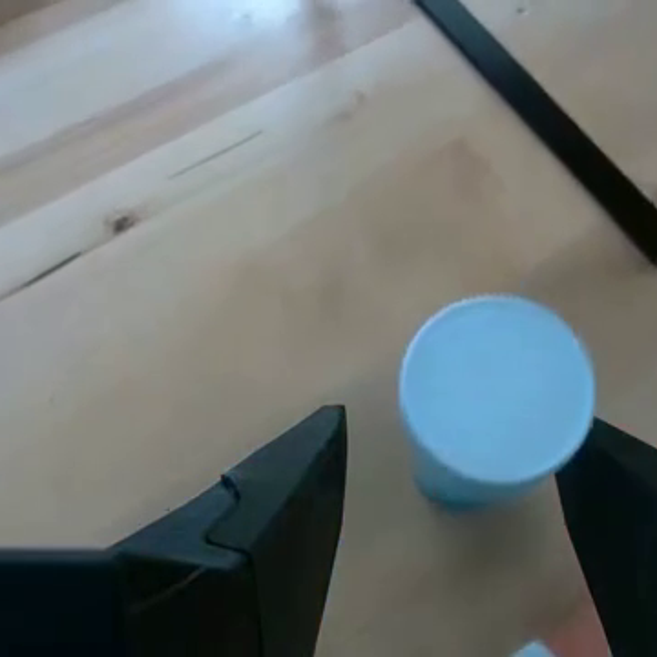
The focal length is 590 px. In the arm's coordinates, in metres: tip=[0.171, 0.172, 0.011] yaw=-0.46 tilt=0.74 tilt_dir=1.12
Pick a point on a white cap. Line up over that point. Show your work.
White cap: pixel (495, 395)
Going straight down, the gripper lands at: (462, 436)
Error right in the picture ≈ 0.002 m
Error up in the picture ≈ -0.002 m
Picture right, in the arm's axes = (cos(yaw), sin(yaw)) = (cos(-0.46), sin(-0.46)) = (0.896, -0.444)
Picture up, in the arm's axes = (-sin(yaw), cos(yaw)) = (0.444, 0.896)
Move = error right · picture right + error up · picture up = 0.002 · (0.896, -0.444) + (-0.002) · (0.444, 0.896) = (0.001, -0.003) m
Goal = tip + move = (0.171, 0.172) + (0.001, -0.003) = (0.172, 0.169) m
Distance to move = √(0.001² + (-0.003)²) = 0.003 m
Already lined up (within 0.02 m)? 0.003 < 0.02, so yes
